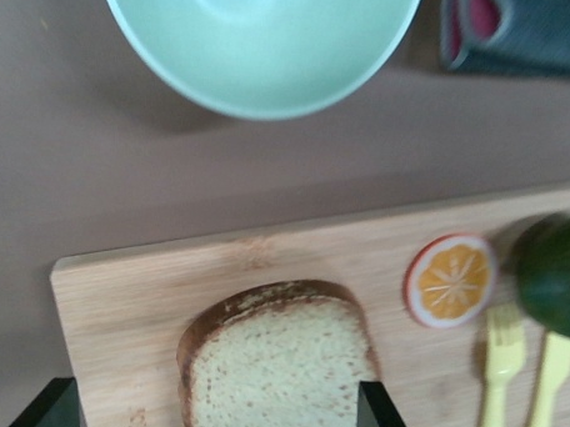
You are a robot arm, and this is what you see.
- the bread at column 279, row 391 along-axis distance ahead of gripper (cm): 9.2
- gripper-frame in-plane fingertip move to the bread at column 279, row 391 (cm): right by 2.5 and down by 4.5
